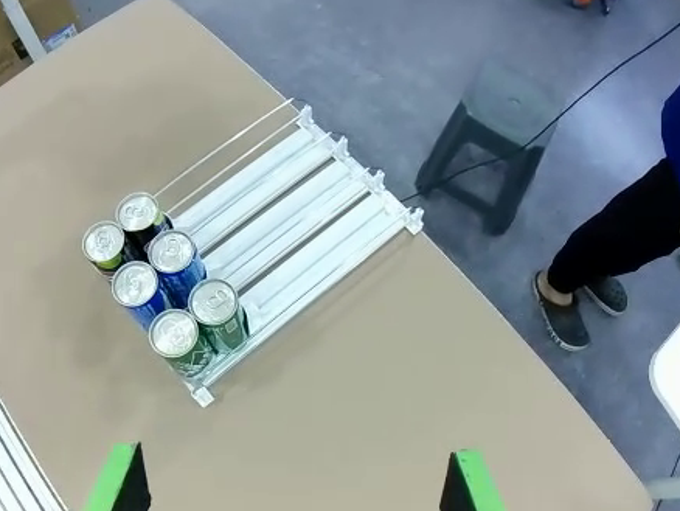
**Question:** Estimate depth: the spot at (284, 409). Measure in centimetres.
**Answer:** 66.4 centimetres

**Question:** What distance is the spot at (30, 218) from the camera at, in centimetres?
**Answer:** 75.2 centimetres

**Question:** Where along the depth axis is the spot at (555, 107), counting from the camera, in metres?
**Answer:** 1.455 metres

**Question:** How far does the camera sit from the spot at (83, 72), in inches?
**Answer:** 34.1 inches

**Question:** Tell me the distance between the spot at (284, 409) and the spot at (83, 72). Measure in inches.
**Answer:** 25.9 inches

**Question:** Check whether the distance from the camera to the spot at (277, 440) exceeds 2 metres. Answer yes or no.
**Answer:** no

